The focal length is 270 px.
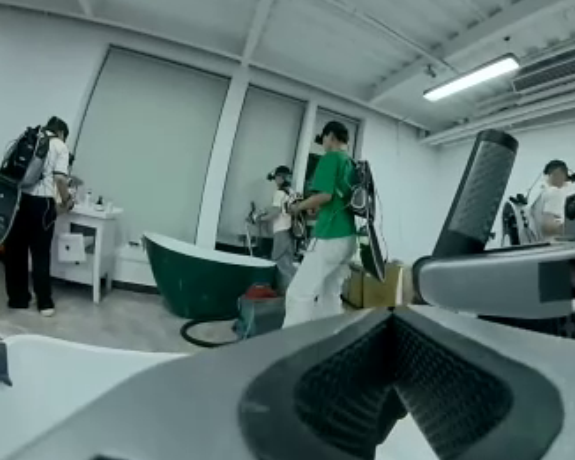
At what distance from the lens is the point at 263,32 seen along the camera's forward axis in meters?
2.547

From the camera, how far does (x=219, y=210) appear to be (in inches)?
125.19

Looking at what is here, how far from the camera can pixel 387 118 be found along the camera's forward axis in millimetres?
3632

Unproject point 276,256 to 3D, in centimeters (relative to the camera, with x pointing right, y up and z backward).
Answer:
(-13.8, -31.3, -329.7)

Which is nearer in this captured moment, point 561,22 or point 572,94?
point 561,22

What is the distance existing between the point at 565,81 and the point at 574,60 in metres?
0.384

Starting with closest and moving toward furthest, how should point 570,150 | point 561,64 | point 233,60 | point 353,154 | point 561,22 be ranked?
1. point 561,22
2. point 561,64
3. point 570,150
4. point 233,60
5. point 353,154

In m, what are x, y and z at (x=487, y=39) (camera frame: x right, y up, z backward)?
(1.575, 1.606, -1.416)

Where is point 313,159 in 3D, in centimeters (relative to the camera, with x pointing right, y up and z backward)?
(31.7, 94.9, -355.9)

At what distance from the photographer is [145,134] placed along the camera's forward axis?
3.010m

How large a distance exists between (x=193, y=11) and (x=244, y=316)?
9.924ft

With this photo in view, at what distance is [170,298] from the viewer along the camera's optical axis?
258.3 centimetres

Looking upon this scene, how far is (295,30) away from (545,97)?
9.741 ft

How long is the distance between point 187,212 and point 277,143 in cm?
136.9

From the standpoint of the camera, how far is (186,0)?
223.1cm

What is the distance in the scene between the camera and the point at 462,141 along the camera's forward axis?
11.091ft

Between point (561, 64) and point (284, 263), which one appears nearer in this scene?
point (561, 64)

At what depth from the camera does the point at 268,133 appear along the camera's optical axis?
3379mm

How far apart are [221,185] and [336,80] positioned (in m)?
1.992

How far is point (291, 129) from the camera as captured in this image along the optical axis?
11.303 ft

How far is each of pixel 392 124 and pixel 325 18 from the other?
2094 mm

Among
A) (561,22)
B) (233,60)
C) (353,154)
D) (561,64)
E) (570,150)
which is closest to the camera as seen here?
(561,22)

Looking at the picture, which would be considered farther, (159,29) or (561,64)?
(159,29)
